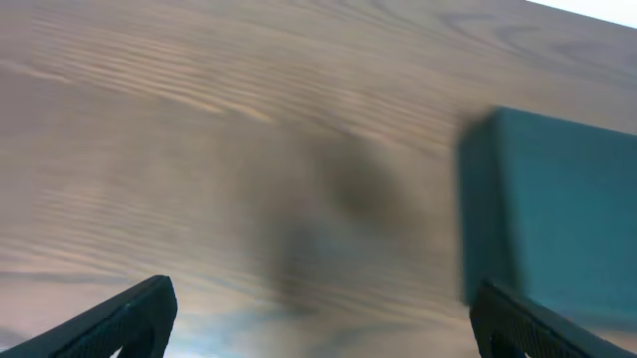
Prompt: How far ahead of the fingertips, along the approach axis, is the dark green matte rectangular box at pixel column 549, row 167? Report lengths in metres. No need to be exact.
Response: 0.19

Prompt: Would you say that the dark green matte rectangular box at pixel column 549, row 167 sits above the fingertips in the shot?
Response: yes

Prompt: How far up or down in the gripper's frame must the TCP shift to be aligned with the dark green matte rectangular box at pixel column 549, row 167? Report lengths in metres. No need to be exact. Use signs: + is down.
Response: 0.04

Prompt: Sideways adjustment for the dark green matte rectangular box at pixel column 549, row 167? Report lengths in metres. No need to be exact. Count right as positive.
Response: 0.20

